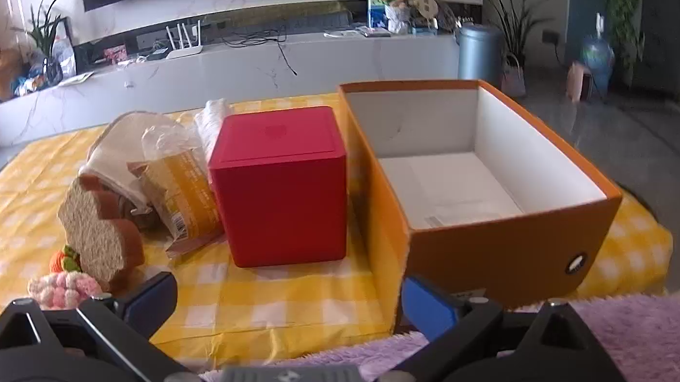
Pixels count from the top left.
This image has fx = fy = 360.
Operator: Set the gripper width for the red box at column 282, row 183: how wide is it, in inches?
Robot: Somewhere near 4.6 in.
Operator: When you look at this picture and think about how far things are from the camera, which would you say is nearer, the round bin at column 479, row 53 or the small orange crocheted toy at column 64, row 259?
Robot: Closer: the small orange crocheted toy
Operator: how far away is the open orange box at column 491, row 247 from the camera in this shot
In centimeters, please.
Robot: That's 22.6 cm.
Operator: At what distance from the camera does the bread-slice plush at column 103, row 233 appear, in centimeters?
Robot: Around 32.2 cm.
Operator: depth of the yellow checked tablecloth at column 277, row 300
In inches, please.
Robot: Depth: 12.6 in.
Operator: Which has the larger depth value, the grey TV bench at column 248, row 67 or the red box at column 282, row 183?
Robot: The grey TV bench.
